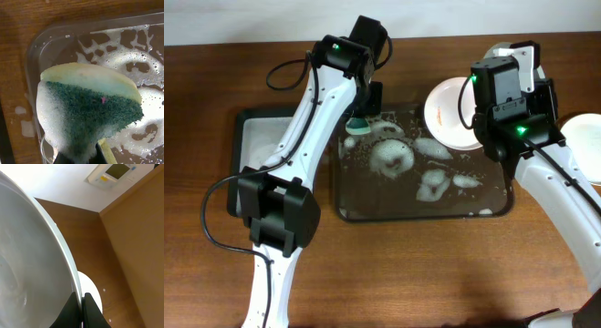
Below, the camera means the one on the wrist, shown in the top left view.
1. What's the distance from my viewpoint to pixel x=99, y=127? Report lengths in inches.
2.9 inches
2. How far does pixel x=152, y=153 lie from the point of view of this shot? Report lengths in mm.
236 millimetres
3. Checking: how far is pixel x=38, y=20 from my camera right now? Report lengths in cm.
20.9 centimetres
